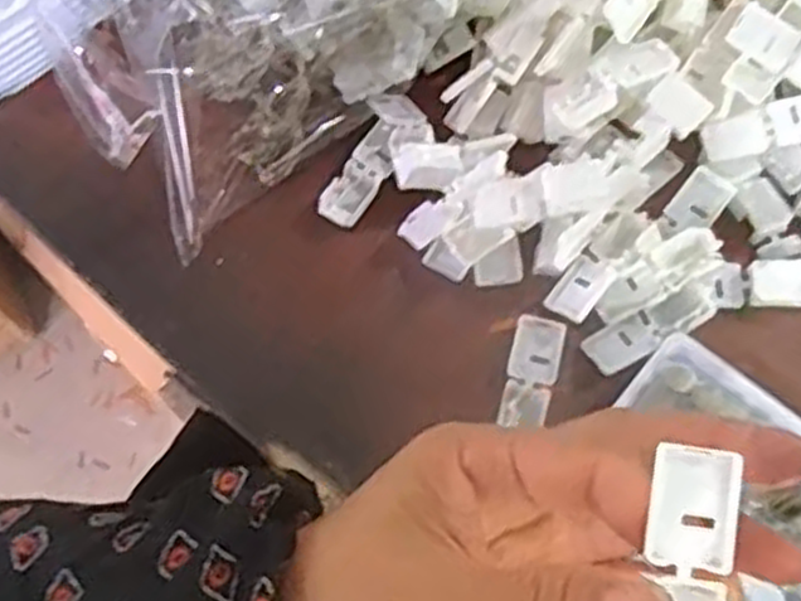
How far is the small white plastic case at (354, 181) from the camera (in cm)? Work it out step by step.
Opposite edges: (391, 128), (324, 219)
Physical size ≈ 5.1 cm
Apparent size = √((391 - 324)² + (219 - 128)²) = 113 px
Focal length ≈ 950 px
Distance = focal length · physical size / apparent size = 950 · 5.1 / 113 = 42.9 cm
